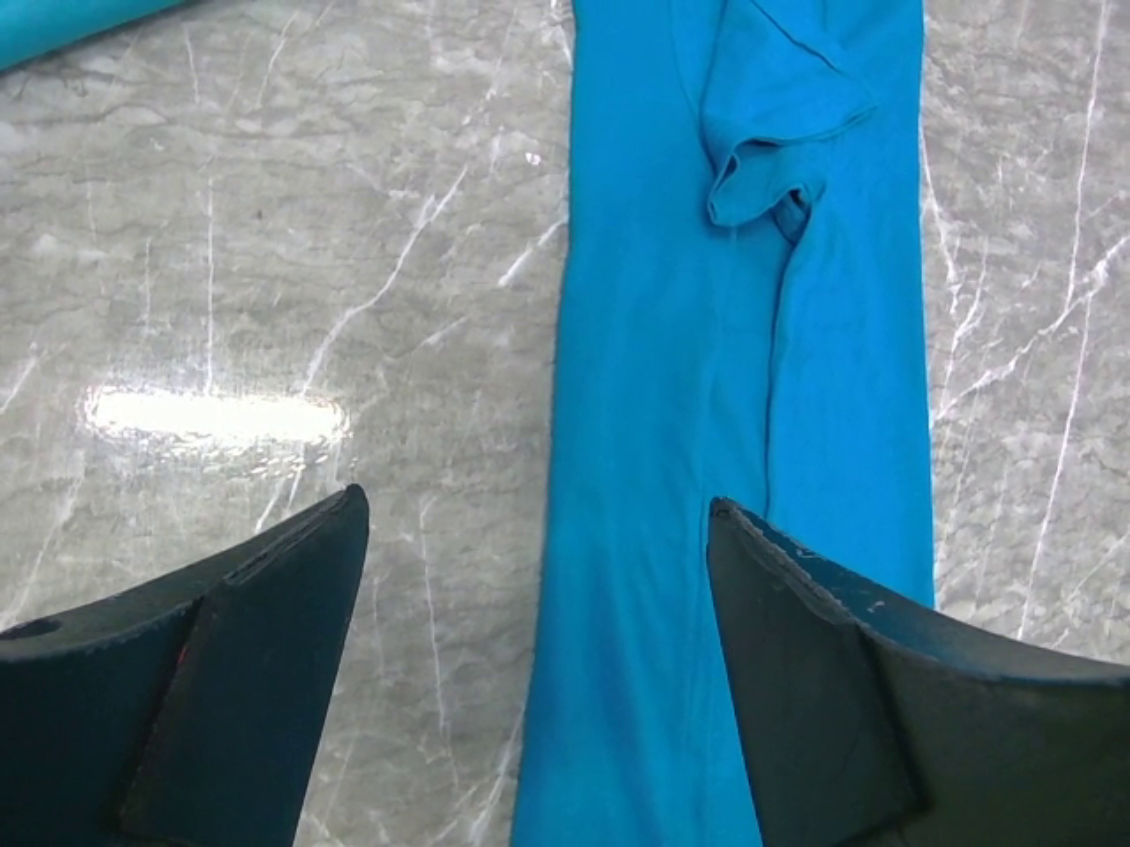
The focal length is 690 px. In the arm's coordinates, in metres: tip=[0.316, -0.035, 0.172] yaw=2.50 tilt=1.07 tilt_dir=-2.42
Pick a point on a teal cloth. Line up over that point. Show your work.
Teal cloth: at (744, 330)
Where the gripper would land: (420, 521)
Offset right in the picture ≈ 0.161 m
Offset up in the picture ≈ 0.100 m
Picture right, in the arm's axes = (cos(yaw), sin(yaw)) = (cos(2.50), sin(2.50)) = (-0.801, 0.598)
Picture up, in the arm's axes = (-sin(yaw), cos(yaw)) = (-0.598, -0.801)
Move = offset right · picture right + offset up · picture up = 0.161 · (-0.801, 0.598) + 0.100 · (-0.598, -0.801) = (-0.189, 0.016) m
Target = tip + move = (0.316, -0.035) + (-0.189, 0.016) = (0.127, -0.019) m
Length of the move = √((-0.189)² + 0.016²) = 0.190 m
Lined up before the move (within 0.02 m)? 0.190 ≥ 0.02, so no
